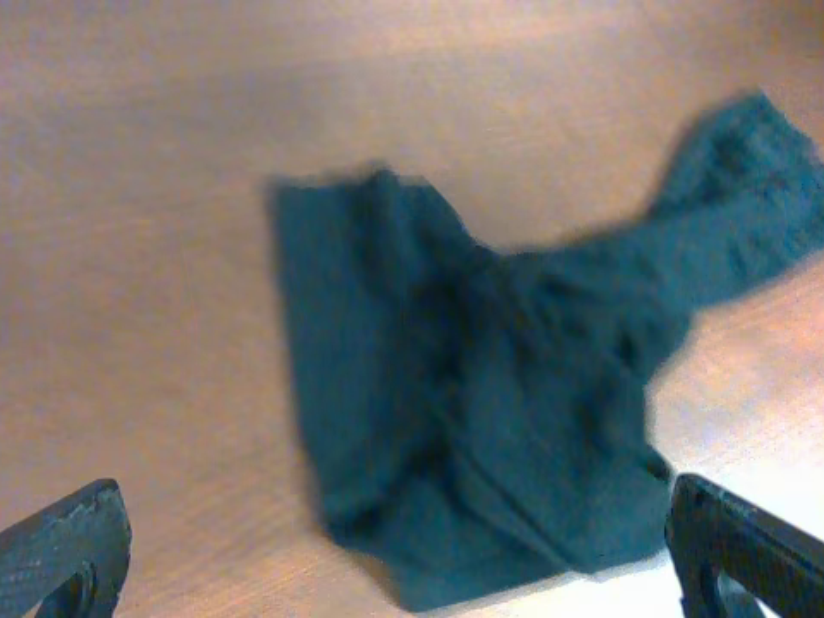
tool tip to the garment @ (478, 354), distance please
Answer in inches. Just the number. 8.0
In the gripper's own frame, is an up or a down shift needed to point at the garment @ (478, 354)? down
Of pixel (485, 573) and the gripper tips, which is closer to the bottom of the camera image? pixel (485, 573)
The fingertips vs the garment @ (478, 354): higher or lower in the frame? lower
